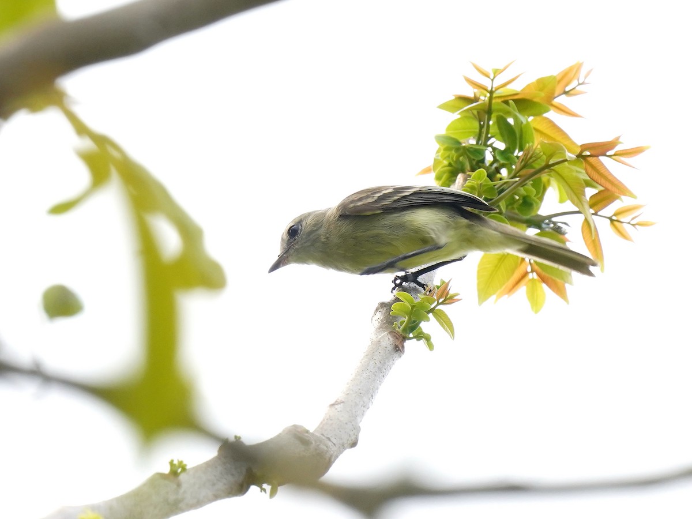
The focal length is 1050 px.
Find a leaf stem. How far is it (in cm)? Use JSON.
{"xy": [526, 180], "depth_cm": 35.2}
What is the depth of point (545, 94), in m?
0.371
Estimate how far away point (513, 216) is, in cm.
37.5
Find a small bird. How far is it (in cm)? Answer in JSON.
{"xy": [410, 232], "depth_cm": 42.4}
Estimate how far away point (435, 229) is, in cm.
42.0
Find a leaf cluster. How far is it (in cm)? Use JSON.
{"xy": [530, 168], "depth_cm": 35.5}
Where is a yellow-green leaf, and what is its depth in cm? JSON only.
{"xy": [573, 189], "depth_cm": 35.0}
